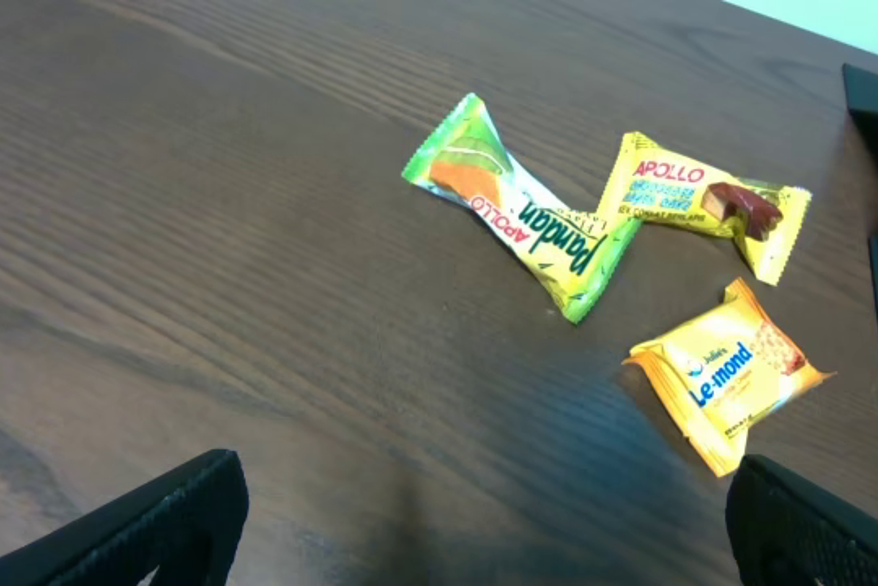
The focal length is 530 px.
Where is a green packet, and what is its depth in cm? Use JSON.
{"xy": [568, 243], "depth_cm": 24.0}
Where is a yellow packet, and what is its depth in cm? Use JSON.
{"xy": [727, 367], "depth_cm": 21.9}
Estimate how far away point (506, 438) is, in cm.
21.3
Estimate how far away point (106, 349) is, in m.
0.208
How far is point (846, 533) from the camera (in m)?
0.066
